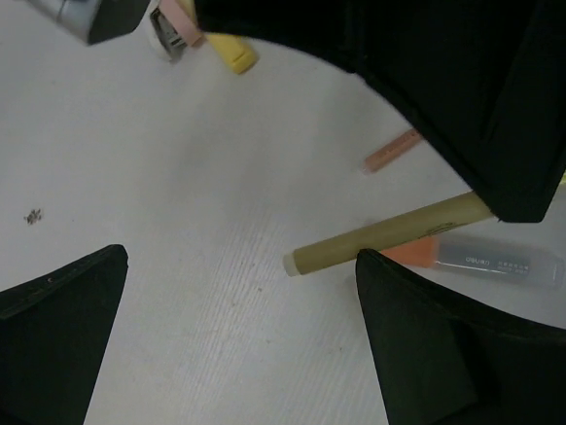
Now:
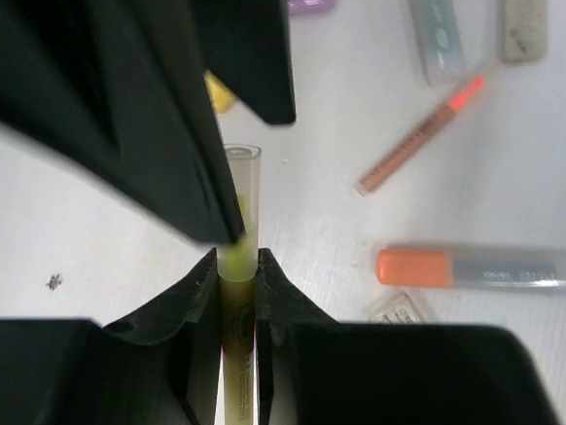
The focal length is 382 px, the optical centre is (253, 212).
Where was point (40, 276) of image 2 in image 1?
[19, 209]
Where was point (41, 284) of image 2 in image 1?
[20, 217]
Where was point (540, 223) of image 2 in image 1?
hidden
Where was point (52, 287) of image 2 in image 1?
[30, 221]
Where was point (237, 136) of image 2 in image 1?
[251, 99]
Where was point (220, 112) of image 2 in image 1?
[237, 73]
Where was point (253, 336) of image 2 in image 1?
moved
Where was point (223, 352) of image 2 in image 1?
moved
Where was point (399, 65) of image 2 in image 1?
hidden
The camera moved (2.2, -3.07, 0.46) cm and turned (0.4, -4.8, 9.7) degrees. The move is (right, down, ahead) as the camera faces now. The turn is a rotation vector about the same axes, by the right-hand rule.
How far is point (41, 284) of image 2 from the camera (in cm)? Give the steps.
Match in image 1: (20, 217)
Lens distortion: small
With the camera's turn undone = (20, 217) rotated by (-0.4, 4.8, -9.7) degrees = (66, 254)
Shift in y = 254 - 284 = -30 px
Pixels from centre = 254 - 212 = 42 px
Depth = (focal length × move down - pixels from centre × move ahead) / shift = (382 × (-3.07) - 42 × 0.46) / (-30) = (-1172.74 - 19.32) / (-30) = -1192.06 / (-30) = 39.7 cm
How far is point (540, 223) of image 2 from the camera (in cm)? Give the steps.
Match in image 1: hidden, so can't triangulate
Depth by eye ≈ 22.9 cm
